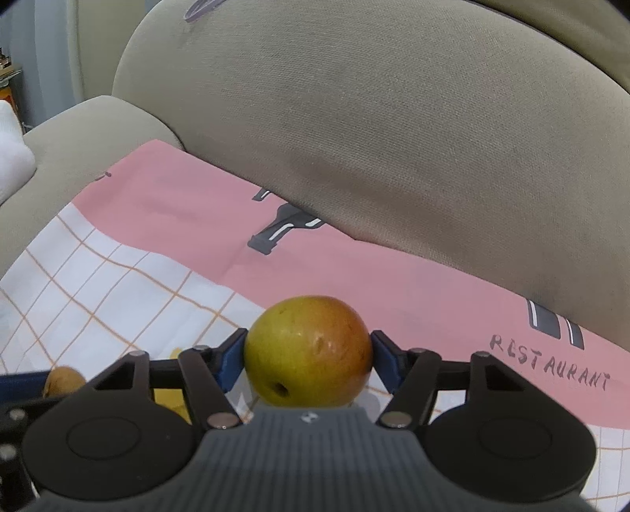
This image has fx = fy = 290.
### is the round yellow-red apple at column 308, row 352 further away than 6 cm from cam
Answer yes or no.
Yes.

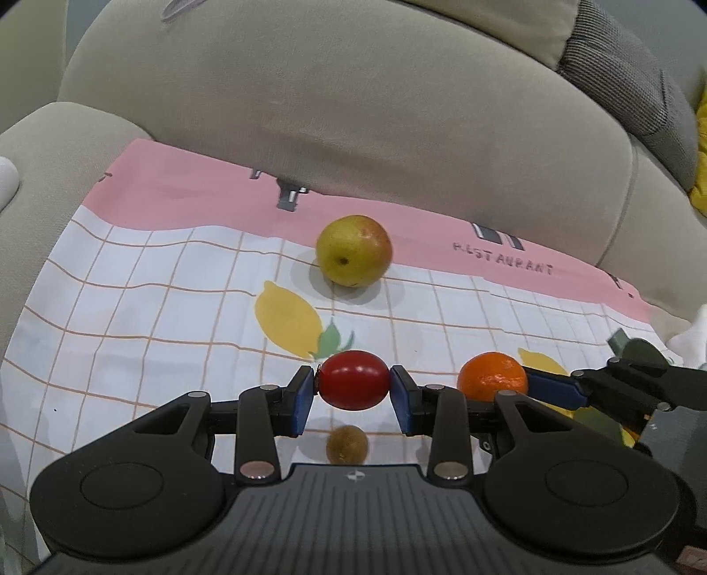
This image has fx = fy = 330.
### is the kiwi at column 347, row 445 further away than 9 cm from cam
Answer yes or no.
Yes.

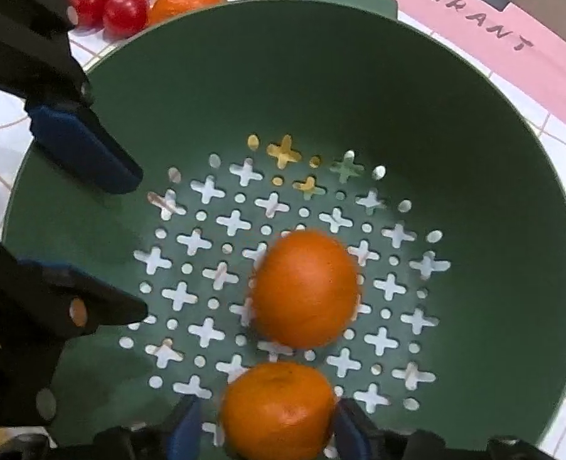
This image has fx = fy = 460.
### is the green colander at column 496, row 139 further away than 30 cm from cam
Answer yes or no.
No.

